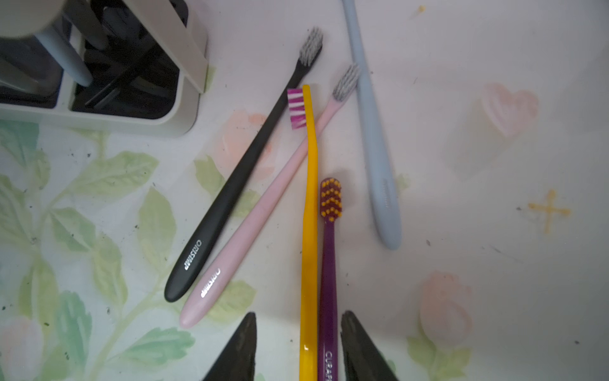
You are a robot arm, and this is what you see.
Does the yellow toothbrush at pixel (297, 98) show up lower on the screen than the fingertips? No.
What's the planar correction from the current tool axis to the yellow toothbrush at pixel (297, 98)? Left 0.002 meters and up 0.081 meters.
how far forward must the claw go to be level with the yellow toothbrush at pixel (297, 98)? 0.083 meters.
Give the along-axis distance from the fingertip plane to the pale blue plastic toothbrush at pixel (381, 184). 0.063 meters.
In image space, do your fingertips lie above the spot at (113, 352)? Yes.
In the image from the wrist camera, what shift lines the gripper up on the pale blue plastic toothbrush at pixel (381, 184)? Right 0.051 meters and up 0.035 meters.
